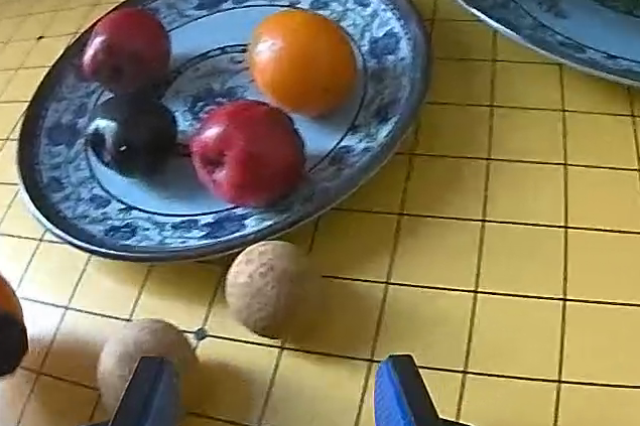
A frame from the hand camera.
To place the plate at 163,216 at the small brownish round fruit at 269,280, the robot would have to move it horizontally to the right in the image.
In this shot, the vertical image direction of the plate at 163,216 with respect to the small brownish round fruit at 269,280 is up.
